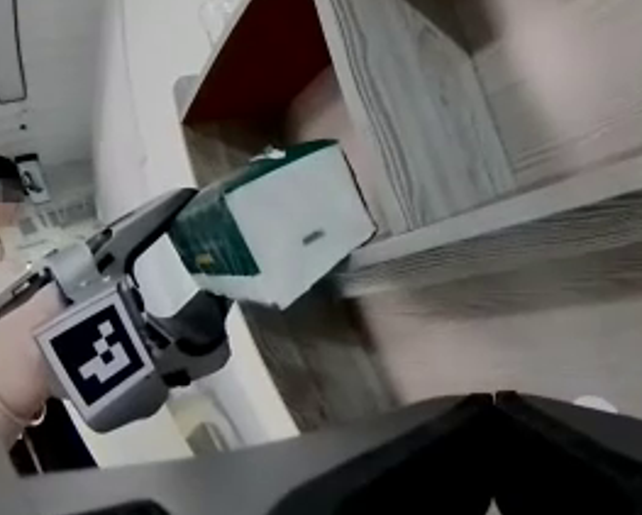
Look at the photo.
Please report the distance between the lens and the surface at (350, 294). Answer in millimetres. 483
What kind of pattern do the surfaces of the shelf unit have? Wood grain
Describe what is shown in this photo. A hand-held gripper with a black-and-white square marker holds a green and white box beside a wooden shelf unit, seen at a tilted angle.
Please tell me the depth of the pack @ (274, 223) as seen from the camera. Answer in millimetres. 210
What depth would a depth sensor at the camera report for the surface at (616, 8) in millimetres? 148
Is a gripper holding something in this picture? Yes, it is.
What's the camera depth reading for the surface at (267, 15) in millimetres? 282
